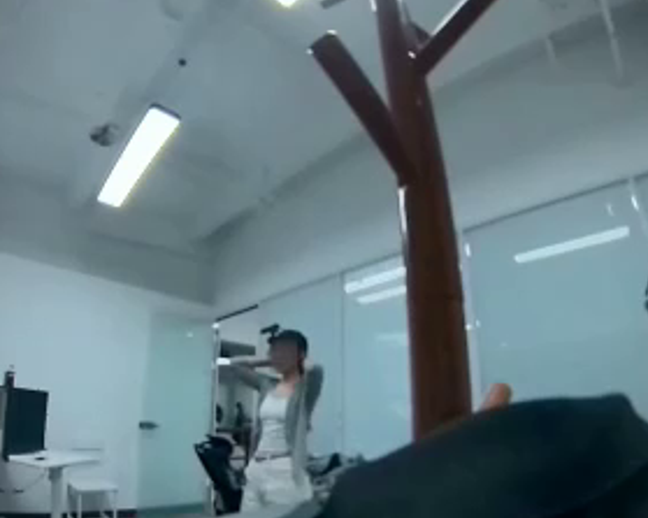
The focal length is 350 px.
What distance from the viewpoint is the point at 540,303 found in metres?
1.95

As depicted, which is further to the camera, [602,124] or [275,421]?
[602,124]

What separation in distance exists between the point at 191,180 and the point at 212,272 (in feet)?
4.93

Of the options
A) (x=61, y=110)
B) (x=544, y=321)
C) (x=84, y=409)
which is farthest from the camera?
(x=84, y=409)

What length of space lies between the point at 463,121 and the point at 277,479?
2.93 m

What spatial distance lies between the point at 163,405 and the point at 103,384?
729 millimetres

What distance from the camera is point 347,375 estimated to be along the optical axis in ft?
8.86

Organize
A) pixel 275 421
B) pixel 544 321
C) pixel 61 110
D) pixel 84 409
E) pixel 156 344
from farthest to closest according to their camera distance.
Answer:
pixel 156 344, pixel 84 409, pixel 61 110, pixel 544 321, pixel 275 421

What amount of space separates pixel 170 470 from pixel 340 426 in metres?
2.27

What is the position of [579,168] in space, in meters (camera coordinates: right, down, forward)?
(1.665, -0.661, 2.062)

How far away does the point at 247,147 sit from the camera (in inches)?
128.20

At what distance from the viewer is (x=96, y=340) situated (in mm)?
3281

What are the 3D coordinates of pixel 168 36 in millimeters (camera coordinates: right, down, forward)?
(-1004, -1526, 2124)

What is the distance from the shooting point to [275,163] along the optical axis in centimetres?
347.5

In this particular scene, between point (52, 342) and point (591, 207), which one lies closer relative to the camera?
point (591, 207)

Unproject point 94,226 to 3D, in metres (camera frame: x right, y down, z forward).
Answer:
(-2.650, -0.470, 3.703)

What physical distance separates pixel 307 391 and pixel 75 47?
272.0 cm

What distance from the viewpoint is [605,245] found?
1808mm

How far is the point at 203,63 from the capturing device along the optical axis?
239.5cm

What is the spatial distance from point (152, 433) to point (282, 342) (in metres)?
2.73

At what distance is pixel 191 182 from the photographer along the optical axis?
3640 millimetres

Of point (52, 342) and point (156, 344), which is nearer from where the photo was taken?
point (52, 342)

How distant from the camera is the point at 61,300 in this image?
316.3 centimetres
